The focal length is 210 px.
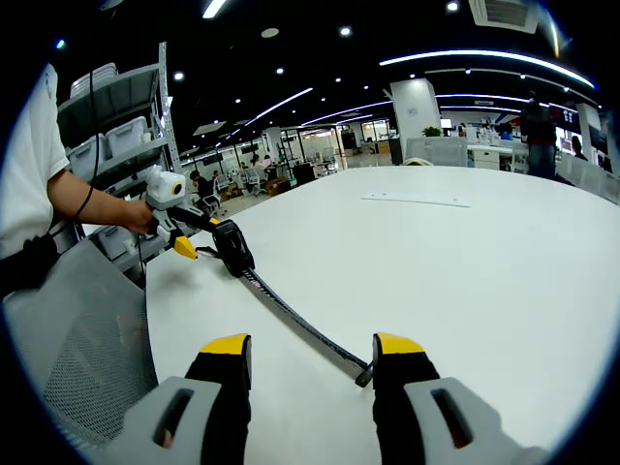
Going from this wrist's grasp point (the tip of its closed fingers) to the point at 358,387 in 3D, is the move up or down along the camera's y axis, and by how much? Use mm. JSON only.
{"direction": "down", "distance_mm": 50}

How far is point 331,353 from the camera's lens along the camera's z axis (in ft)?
0.524

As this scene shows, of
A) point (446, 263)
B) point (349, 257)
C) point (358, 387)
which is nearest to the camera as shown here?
point (358, 387)

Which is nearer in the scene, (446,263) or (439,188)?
(446,263)

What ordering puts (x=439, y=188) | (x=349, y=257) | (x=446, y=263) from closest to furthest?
1. (x=446, y=263)
2. (x=349, y=257)
3. (x=439, y=188)

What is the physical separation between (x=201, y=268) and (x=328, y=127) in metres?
5.719

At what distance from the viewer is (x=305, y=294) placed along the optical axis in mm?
245

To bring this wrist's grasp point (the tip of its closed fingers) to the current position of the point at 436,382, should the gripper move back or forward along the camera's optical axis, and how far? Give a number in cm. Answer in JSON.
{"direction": "back", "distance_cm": 7.4}

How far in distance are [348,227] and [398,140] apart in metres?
5.472

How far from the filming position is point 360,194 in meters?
0.600

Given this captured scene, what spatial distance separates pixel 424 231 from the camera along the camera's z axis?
31.2 centimetres

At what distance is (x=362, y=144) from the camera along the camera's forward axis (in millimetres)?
5029

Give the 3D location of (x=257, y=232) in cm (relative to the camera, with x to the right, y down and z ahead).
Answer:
(-13.7, -1.6, 49.2)

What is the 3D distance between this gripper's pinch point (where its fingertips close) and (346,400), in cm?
6.1

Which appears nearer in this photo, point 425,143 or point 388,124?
point 425,143

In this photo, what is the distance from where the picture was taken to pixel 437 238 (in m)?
0.282

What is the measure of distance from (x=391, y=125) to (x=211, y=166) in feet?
17.111

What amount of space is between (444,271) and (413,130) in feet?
17.463

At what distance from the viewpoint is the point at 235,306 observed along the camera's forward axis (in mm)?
248

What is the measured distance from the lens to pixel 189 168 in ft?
15.680

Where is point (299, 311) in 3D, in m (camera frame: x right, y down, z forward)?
(-0.015, 0.080, 0.219)

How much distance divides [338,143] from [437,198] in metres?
5.178

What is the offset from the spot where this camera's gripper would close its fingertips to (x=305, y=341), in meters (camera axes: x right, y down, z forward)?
(-0.011, 0.035, 0.053)

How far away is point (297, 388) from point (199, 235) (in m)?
0.627

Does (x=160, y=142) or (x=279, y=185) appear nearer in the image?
(x=160, y=142)

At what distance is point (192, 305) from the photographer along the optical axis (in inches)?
10.38

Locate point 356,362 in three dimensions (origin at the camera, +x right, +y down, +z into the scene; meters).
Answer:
(0.031, 0.090, 0.128)
